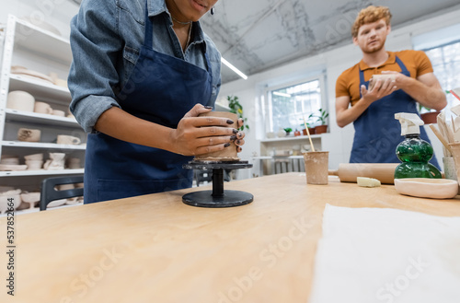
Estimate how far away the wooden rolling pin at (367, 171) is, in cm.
99.7
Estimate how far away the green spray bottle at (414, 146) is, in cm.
77.9
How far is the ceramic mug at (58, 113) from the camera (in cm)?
224.6
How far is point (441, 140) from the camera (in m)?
0.73
